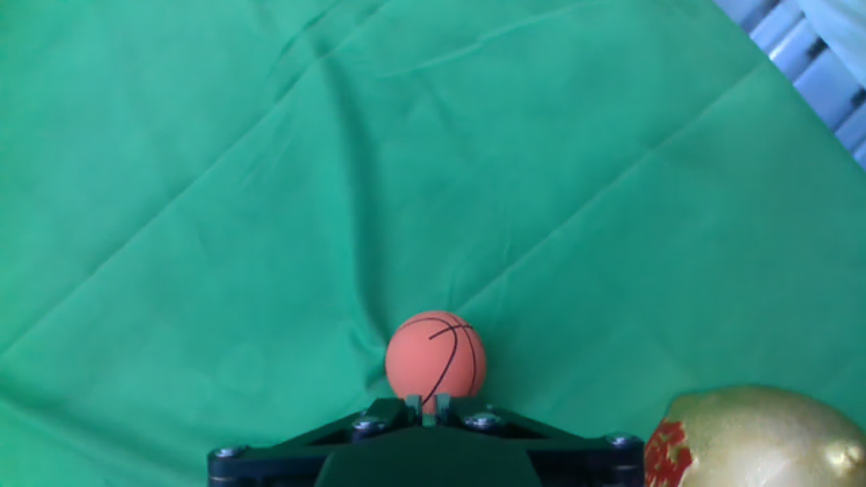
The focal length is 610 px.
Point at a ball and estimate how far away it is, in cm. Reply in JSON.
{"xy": [435, 357], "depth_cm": 34.6}
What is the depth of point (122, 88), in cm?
41.5
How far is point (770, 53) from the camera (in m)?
0.381
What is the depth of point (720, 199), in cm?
38.2
